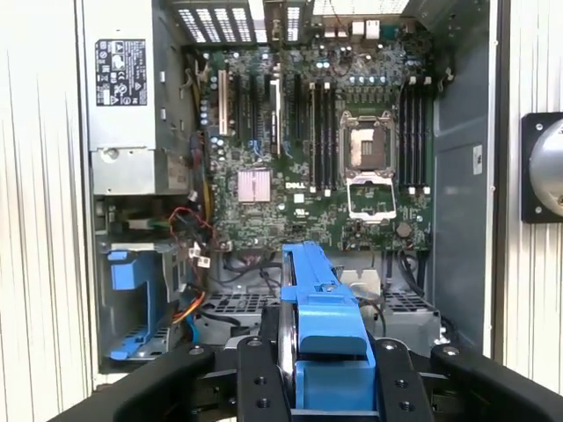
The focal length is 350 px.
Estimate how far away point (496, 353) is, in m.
0.341
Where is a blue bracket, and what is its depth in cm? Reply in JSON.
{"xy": [335, 367], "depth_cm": 9.2}
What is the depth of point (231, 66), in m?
0.473
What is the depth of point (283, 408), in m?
0.073
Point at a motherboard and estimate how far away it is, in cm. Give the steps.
Location: (318, 131)
Endpoints: (207, 146), (431, 141)
Apparent size = √((431 − 207)² + (146 − 141)²) = 224 px
Real size ≈ 31.2 cm
Depth = focal length × real size / apparent size = 350 × 31.2 / 224 = 48.8 cm
